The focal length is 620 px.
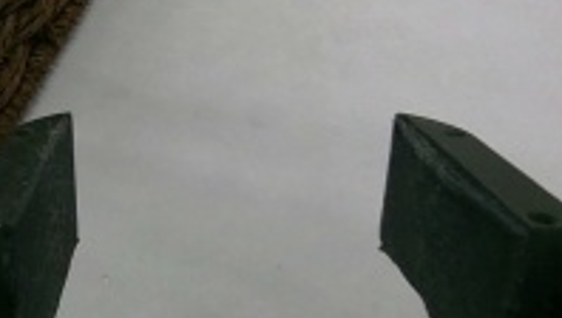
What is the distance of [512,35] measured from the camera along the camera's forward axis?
0.702 ft

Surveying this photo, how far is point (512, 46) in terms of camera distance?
0.211 meters

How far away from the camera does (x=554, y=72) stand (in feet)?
0.672

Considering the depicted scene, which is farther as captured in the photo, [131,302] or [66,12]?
[66,12]

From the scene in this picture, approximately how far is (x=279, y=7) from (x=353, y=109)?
0.164 feet

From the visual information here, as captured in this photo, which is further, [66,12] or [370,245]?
[66,12]

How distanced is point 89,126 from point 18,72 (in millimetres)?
25

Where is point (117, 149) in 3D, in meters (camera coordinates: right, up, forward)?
(-0.046, 0.003, 0.168)

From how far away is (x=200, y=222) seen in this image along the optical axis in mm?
157

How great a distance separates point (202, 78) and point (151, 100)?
1.8cm

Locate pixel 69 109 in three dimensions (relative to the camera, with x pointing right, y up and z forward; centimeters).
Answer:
(-6.2, 1.4, 17.4)

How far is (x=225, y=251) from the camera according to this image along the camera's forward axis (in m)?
0.153

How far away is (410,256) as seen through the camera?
0.101 m

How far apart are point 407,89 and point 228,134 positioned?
0.057 meters

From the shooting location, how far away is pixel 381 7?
217 millimetres

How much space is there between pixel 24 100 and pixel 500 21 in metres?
0.157

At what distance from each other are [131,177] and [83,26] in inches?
2.52

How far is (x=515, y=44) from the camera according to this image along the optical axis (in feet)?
0.693

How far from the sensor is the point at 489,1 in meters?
0.224

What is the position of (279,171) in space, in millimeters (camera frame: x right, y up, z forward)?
(-1, -3, 170)
